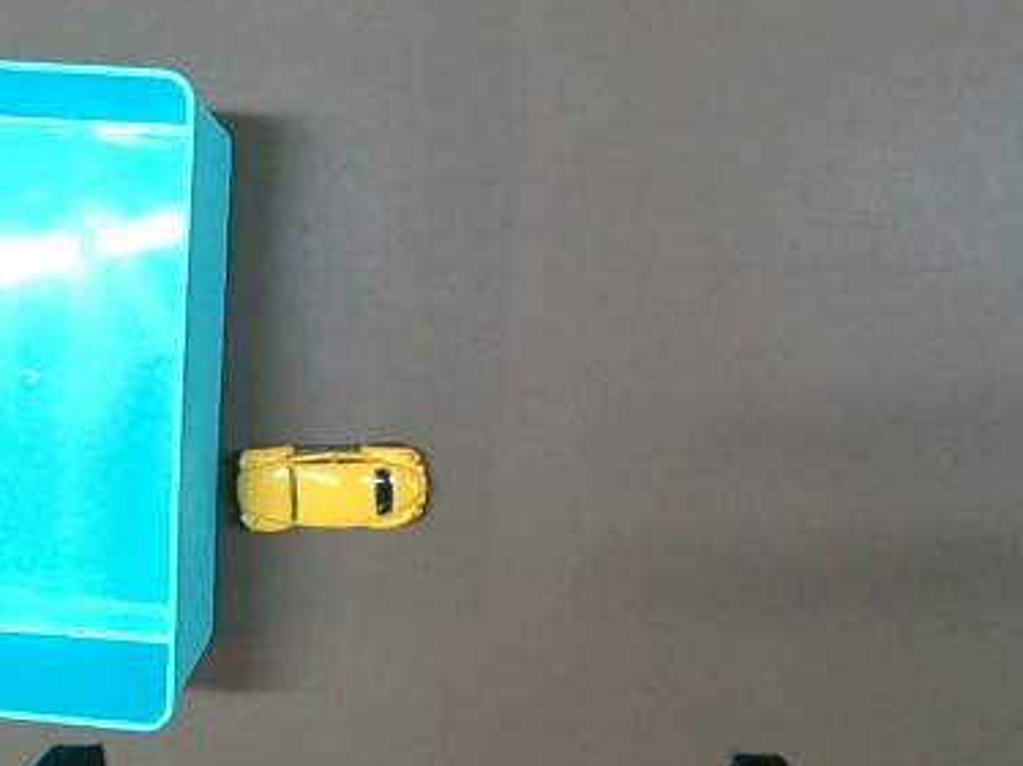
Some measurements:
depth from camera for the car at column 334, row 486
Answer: Looks like 57.9 cm.
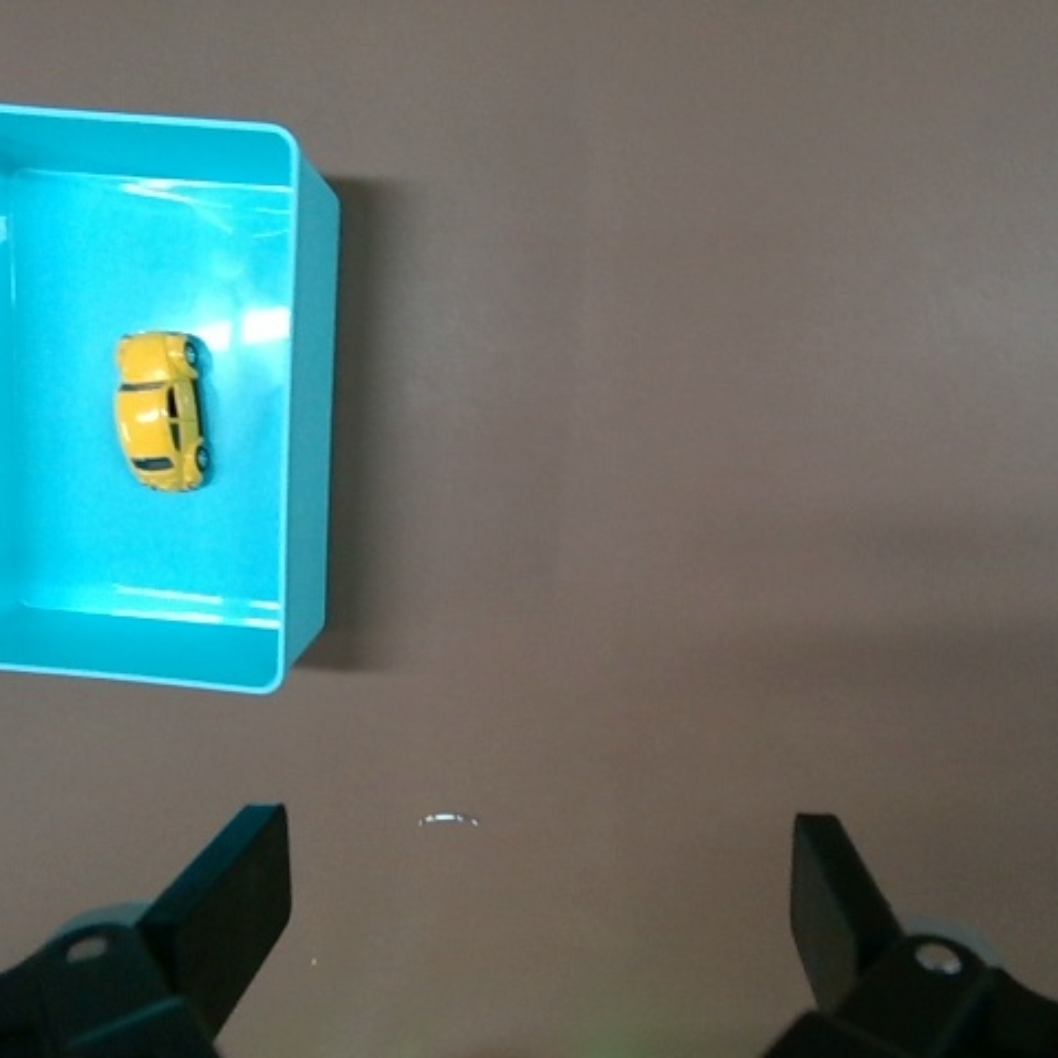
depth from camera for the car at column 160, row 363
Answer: Looks like 55.4 cm.
